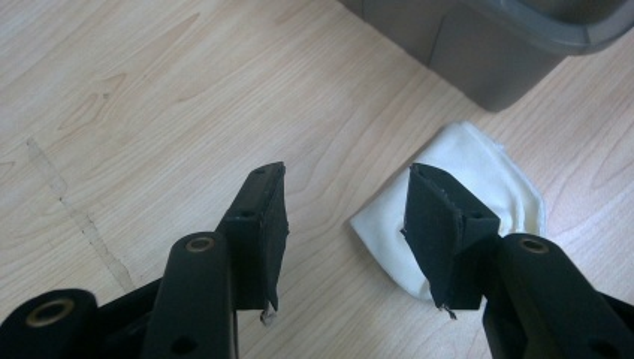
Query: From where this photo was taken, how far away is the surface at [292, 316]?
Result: 0.184 m
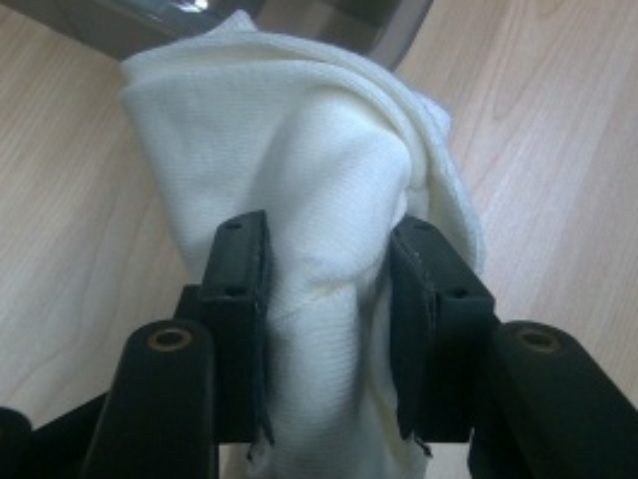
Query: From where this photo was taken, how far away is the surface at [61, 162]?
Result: 0.217 m
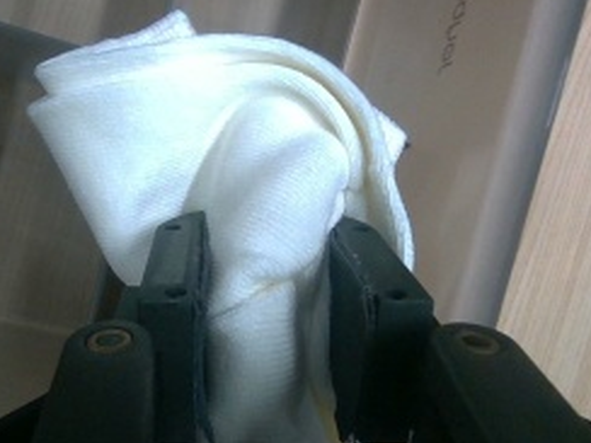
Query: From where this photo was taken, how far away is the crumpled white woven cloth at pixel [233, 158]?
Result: 0.097 m
